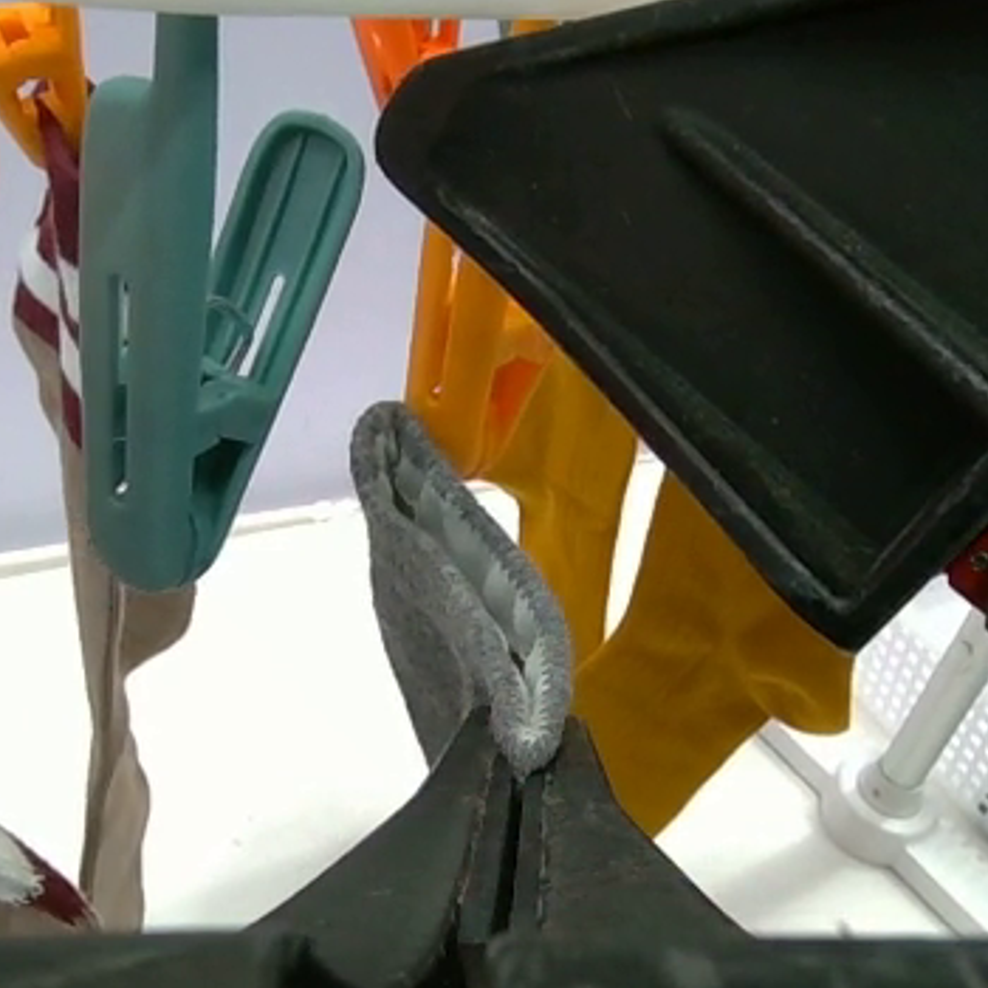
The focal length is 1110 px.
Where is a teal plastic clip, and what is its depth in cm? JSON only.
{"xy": [190, 340], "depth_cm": 11.4}
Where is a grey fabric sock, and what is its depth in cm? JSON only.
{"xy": [467, 611], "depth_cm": 14.3}
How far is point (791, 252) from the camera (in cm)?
10.0
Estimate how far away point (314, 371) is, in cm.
64.3
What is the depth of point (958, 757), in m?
0.588
